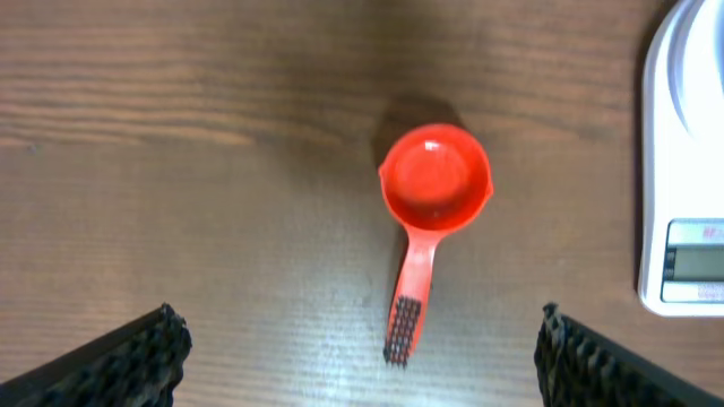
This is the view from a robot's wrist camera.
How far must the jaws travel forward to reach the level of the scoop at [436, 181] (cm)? Estimated 15.4cm.
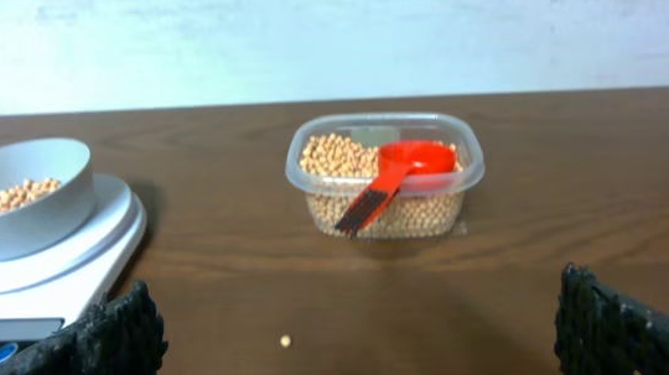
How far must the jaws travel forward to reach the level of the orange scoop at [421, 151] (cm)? Estimated 25.4cm.
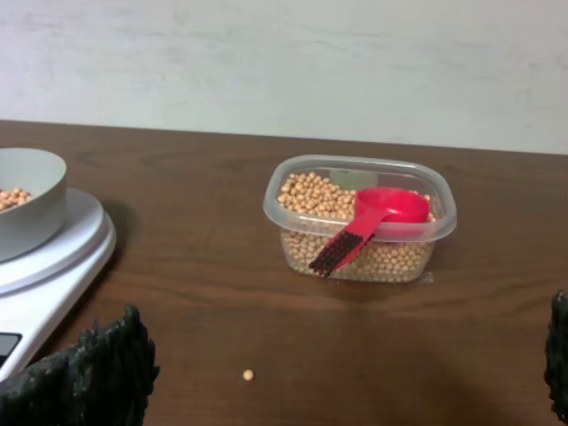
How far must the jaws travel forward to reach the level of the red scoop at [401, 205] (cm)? Estimated 24.1cm.
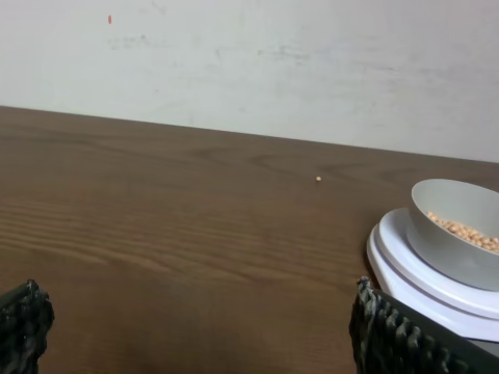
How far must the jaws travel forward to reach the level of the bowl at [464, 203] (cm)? Estimated 23.1cm.
